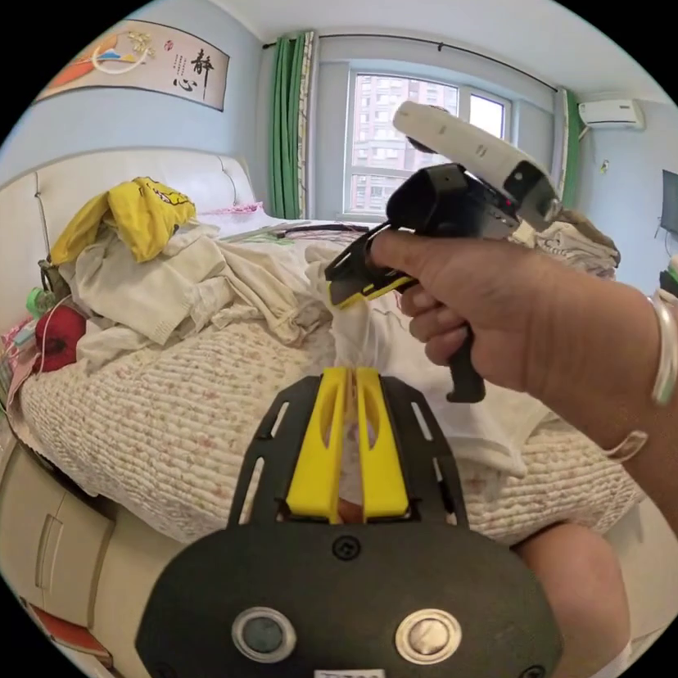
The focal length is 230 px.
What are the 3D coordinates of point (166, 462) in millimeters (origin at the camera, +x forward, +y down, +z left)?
(170, 113, 174)

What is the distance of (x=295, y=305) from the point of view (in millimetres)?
362

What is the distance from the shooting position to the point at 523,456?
0.506 feet

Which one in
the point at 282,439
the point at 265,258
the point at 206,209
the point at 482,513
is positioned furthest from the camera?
the point at 206,209

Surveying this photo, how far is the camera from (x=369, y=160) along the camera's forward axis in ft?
7.461

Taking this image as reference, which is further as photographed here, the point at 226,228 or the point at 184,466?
the point at 226,228

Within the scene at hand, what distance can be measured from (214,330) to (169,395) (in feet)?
0.381

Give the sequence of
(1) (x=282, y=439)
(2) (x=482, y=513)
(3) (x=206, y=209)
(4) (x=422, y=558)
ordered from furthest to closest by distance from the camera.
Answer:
(3) (x=206, y=209) > (2) (x=482, y=513) > (1) (x=282, y=439) > (4) (x=422, y=558)

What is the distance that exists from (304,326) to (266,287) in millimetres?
96

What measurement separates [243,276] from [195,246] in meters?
0.137

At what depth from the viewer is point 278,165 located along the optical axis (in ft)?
6.852

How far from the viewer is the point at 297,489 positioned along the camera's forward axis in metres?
0.061

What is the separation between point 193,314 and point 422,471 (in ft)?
1.107

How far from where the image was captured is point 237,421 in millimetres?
202

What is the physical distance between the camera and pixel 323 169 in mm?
2255

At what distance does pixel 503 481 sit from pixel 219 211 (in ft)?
5.897

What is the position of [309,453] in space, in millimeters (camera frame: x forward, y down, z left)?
(73, 39, 11)

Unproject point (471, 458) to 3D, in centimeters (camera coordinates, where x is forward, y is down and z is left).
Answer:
(15.6, 9.8, -11.1)

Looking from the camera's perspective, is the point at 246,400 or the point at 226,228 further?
the point at 226,228

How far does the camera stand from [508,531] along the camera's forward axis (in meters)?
0.129

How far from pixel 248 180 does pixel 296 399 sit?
2.291 metres

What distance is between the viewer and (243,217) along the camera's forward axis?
1531 millimetres
